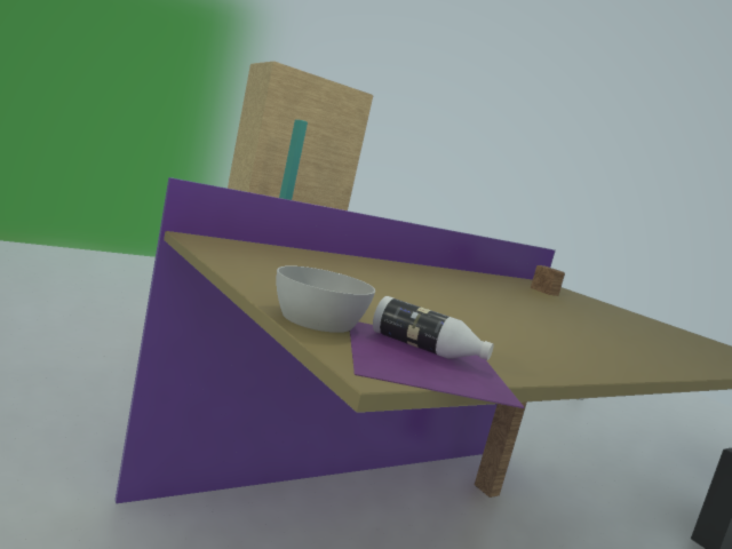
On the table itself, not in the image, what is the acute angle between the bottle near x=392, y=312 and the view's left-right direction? 28°
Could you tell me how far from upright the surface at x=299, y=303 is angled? 18°
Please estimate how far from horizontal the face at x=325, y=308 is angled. 73°
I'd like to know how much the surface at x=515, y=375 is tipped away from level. 0°
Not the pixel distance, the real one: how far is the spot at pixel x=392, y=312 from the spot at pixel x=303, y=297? 163 millimeters
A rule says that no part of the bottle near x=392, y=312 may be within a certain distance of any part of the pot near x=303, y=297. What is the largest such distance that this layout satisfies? 13 millimeters
